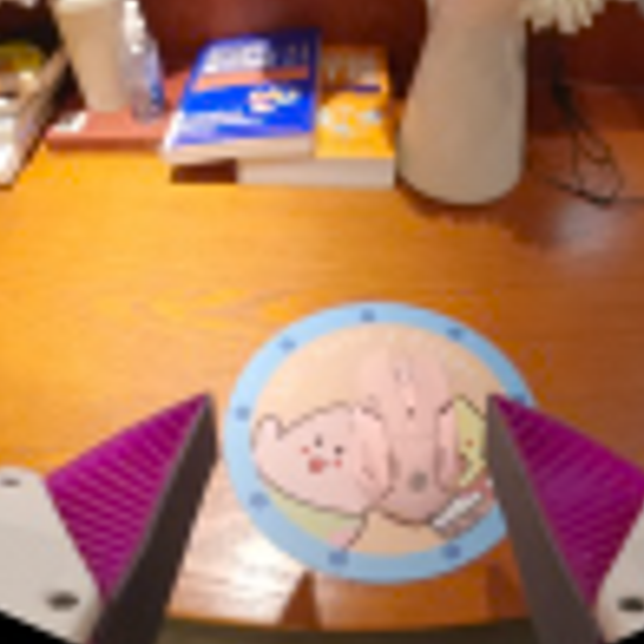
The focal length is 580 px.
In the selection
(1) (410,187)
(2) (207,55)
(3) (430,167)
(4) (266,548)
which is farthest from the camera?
(2) (207,55)

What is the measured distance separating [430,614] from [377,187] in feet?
1.247

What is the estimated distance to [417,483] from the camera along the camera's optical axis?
1.107ft

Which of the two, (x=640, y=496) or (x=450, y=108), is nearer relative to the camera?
(x=640, y=496)

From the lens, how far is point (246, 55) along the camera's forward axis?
0.587m

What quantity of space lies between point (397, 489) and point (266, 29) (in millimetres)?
535

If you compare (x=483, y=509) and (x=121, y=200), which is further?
(x=121, y=200)

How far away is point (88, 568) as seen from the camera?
87 millimetres

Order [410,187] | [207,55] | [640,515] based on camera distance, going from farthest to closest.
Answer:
1. [207,55]
2. [410,187]
3. [640,515]

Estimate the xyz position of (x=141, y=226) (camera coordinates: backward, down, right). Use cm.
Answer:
(-51.0, -8.3, -16.8)

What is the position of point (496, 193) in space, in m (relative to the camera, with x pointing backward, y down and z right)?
(-0.512, -0.116, 0.163)

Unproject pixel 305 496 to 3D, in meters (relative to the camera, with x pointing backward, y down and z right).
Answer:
(-0.365, 0.115, -0.011)

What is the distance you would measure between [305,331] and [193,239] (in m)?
0.140

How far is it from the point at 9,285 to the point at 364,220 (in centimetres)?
33.1

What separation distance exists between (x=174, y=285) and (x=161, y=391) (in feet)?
0.323

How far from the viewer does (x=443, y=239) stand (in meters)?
0.495

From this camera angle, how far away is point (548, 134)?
0.580m

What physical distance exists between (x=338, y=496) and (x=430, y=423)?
0.076m

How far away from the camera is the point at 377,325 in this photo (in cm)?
44.2

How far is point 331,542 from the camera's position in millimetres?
347

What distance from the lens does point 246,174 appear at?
528 mm

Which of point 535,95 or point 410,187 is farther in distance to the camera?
point 535,95

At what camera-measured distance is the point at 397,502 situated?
0.342 meters
